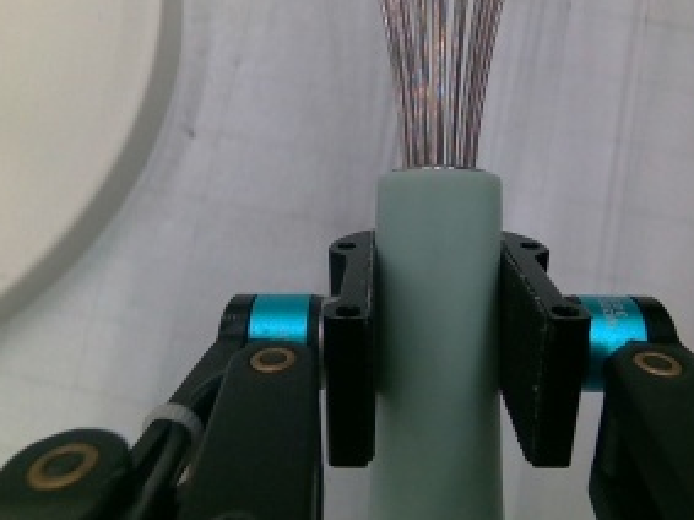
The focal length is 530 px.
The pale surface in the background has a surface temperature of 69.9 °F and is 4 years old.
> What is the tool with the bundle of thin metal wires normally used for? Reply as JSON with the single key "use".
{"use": "whisking or beating food ingredients"}
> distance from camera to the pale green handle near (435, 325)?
Roughly 3.0 inches.
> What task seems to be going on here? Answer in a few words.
Gripping a whisk by its handle
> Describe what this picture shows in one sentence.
A black gripper with blue metallic parts holds the pale green handle of what looks like a wire whisk.
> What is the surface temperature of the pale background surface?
Its surface temperature is 69.9 °F.
